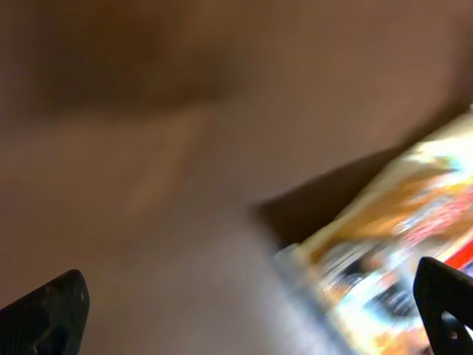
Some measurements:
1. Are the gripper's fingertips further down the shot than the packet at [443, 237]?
yes
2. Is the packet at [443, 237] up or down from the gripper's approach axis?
down
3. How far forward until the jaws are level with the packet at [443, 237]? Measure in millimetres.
79 mm
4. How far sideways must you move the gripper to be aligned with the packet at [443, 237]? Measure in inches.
right by 4.5 in
